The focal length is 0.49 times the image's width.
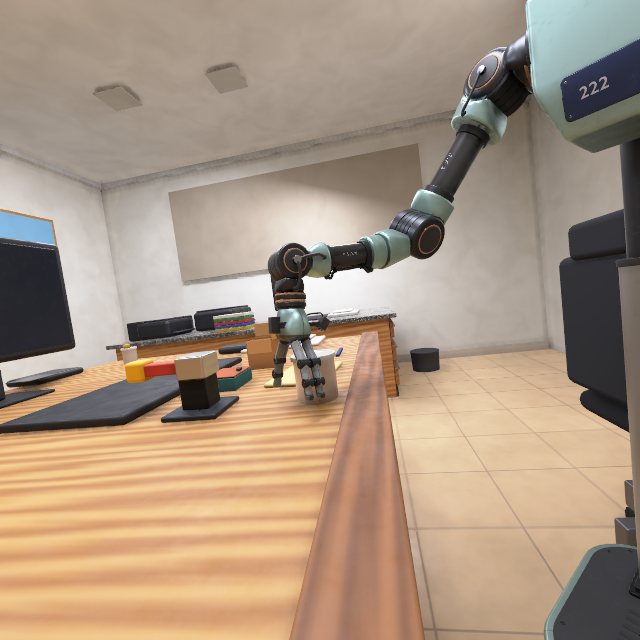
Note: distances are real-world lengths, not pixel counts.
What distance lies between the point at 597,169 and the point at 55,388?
411.6cm

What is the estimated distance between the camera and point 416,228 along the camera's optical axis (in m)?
0.692

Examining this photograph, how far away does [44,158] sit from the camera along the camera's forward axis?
3.840 meters

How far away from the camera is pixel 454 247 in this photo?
410.8 cm

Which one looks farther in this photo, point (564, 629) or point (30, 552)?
point (564, 629)

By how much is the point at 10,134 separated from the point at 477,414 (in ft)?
16.592

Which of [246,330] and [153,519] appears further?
[246,330]

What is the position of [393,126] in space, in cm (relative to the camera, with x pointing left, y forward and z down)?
(-90.9, 404.1, -239.3)

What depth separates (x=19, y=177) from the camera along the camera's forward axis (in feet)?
12.054

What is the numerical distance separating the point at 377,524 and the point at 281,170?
4.591 metres

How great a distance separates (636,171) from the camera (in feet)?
2.022

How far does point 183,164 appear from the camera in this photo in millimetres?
4443

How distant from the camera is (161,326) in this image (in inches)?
132.95

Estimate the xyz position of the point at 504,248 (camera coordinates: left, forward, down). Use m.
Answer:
(-2.269, 4.019, -0.879)

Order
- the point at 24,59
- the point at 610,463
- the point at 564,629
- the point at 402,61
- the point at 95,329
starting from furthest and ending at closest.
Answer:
the point at 95,329 → the point at 402,61 → the point at 24,59 → the point at 610,463 → the point at 564,629

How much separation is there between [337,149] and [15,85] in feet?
10.307

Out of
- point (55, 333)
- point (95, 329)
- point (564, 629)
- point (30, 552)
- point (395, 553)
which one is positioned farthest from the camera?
point (95, 329)

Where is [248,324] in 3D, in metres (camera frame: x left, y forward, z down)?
(0.703, 3.213, 0.044)

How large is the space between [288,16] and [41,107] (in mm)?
2397

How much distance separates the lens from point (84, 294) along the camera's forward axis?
14.209 feet

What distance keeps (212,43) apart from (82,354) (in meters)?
3.796

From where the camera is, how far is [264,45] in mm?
2583

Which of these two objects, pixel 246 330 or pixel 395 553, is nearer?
pixel 395 553
